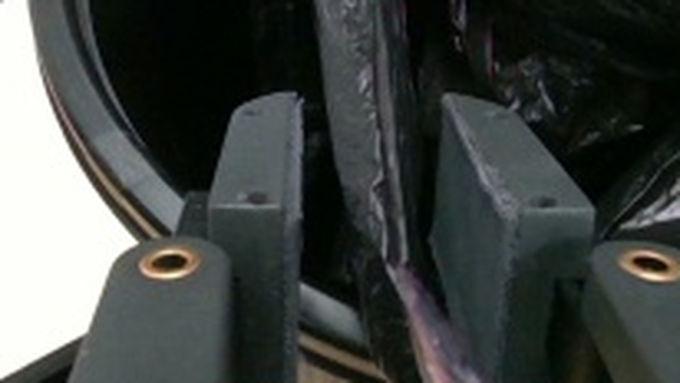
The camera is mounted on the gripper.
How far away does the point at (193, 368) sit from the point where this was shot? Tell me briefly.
Maybe 0.062 m.
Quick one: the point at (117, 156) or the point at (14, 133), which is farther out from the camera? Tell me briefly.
The point at (14, 133) is farther.
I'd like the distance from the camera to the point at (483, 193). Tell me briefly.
Approximately 0.088 m.
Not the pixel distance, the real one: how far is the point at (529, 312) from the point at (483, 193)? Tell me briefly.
Around 0.015 m, point to point.
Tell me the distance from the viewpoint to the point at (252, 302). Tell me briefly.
Looks like 0.084 m.
